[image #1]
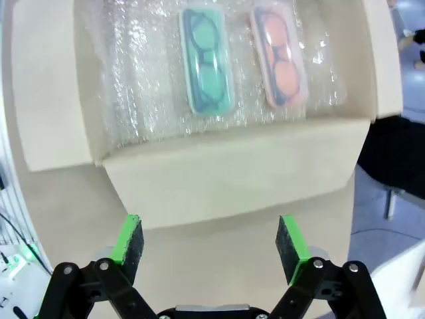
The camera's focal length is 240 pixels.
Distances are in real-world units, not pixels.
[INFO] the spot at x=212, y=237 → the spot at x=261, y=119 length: 8.0 inches
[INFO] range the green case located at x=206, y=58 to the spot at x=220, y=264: 13.1 inches
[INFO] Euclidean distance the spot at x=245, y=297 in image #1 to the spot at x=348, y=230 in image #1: 9.8 inches
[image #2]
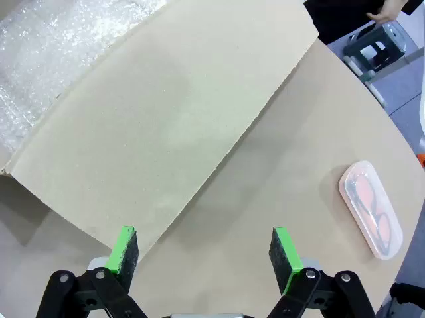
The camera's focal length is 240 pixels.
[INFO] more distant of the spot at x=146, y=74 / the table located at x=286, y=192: the table located at x=286, y=192
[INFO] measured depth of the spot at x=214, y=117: 7.8 inches
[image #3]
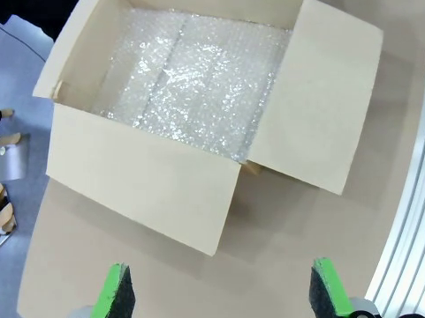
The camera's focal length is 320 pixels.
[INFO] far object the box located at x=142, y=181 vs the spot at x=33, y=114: the spot at x=33, y=114
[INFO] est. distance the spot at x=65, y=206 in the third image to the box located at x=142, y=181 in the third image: 9.2 inches
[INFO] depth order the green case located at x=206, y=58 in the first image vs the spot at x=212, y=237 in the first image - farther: the spot at x=212, y=237 in the first image
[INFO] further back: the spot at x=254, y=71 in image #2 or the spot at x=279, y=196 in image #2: the spot at x=279, y=196 in image #2
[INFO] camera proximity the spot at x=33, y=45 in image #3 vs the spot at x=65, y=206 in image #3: the spot at x=65, y=206 in image #3
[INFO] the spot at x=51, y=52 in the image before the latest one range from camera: 8.5 inches
